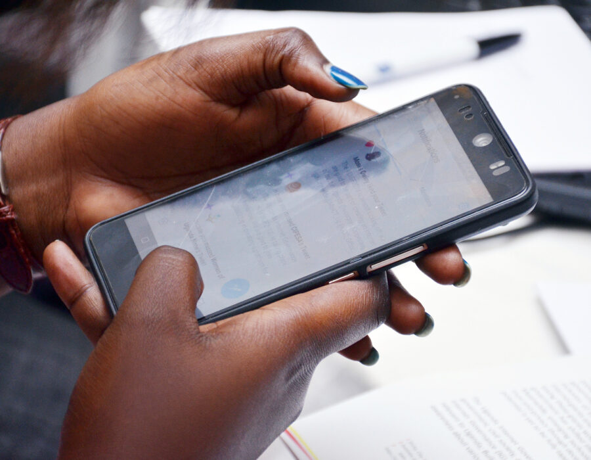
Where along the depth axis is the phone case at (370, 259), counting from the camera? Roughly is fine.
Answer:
0.27 metres, roughly.
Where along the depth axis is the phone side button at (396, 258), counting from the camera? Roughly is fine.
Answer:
0.27 metres, roughly.
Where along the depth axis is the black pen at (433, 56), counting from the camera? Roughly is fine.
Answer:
0.37 metres, roughly.
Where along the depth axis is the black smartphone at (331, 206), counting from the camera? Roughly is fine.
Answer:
0.28 metres, roughly.
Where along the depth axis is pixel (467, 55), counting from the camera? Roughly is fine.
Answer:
0.38 metres, roughly.
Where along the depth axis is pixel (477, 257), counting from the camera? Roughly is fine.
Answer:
0.33 metres, roughly.
